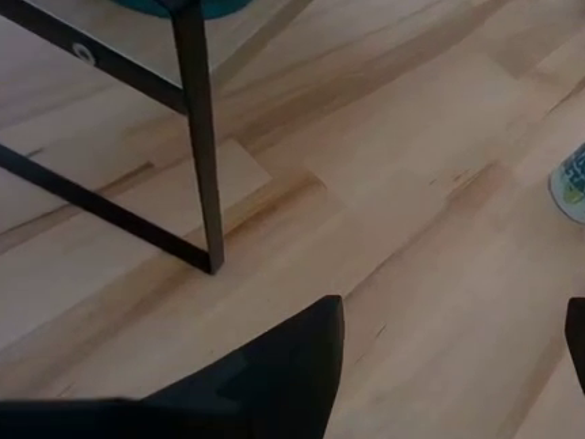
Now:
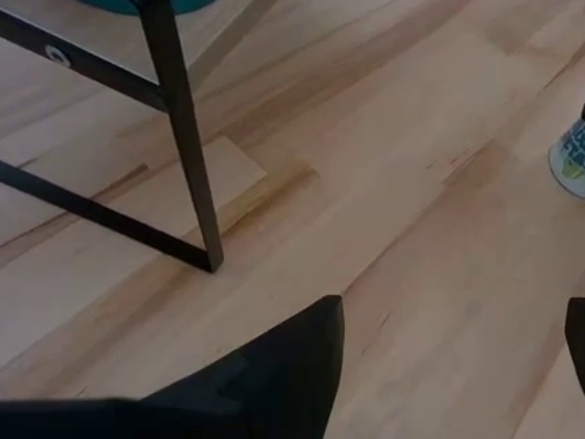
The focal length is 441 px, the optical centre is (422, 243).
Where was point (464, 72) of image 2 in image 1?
[472, 92]
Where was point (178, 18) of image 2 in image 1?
[207, 23]
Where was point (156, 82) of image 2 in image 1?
[179, 85]
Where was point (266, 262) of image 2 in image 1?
[266, 267]
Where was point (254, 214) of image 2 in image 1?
[257, 218]
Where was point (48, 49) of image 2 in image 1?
[75, 46]
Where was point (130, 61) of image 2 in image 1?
[155, 63]
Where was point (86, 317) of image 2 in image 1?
[81, 310]
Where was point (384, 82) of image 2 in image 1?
[393, 96]
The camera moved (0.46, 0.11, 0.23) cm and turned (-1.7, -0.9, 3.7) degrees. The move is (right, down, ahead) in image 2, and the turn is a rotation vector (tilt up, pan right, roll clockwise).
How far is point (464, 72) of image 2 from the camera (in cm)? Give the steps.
Match in image 1: (472, 92)
Lens distortion: small
Corrected for the turn = (472, 92) rotated by (1.7, 0.9, -3.7) degrees = (469, 74)
Parallax in x = 469 - 464 = 5 px, too small to triangulate
Depth by eye: about 40.5 cm
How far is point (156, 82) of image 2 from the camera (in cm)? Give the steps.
Match in image 1: (179, 85)
Lens distortion: small
Corrected for the turn = (179, 85) rotated by (1.7, 0.9, -3.7) degrees = (175, 87)
Parallax in x = 175 - 156 = 19 px
Pixels from centre = 175 - 422 = -247 px
Depth = (focal length * move right - pixels from centre * move ahead) / parallax = (441 * 0.46 - (-247) * 0.23) / 19 = (202.86 - (-56.81)) / 19 = 259.67 / 19 = 13.7 cm
